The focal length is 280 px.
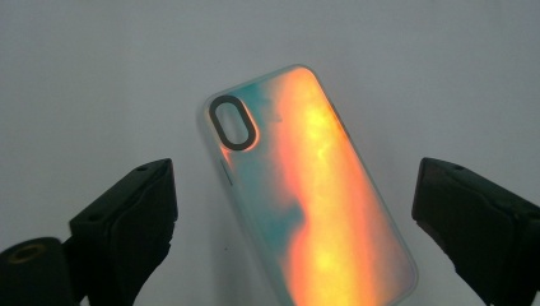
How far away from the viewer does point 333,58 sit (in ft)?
0.605

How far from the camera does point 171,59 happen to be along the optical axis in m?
0.164

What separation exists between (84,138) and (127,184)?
95 mm

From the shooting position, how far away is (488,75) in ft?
0.674

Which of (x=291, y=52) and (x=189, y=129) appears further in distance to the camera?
(x=291, y=52)

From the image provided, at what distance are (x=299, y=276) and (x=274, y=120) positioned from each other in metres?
0.089

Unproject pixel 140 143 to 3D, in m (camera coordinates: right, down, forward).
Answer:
(-0.070, -0.005, 0.151)

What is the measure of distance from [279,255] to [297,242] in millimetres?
12

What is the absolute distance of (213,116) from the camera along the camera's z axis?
16.1 cm

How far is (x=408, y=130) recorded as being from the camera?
183mm

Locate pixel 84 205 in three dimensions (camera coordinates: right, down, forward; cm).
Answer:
(-9.4, 2.7, 14.0)

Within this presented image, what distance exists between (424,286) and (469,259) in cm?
10.9

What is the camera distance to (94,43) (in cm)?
15.8

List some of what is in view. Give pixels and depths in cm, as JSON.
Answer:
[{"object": "iridescent phone case", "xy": [306, 185], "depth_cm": 16.2}]

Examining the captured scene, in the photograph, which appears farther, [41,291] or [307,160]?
[307,160]

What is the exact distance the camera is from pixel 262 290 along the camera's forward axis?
5.74 inches

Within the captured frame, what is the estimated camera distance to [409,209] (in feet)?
0.560
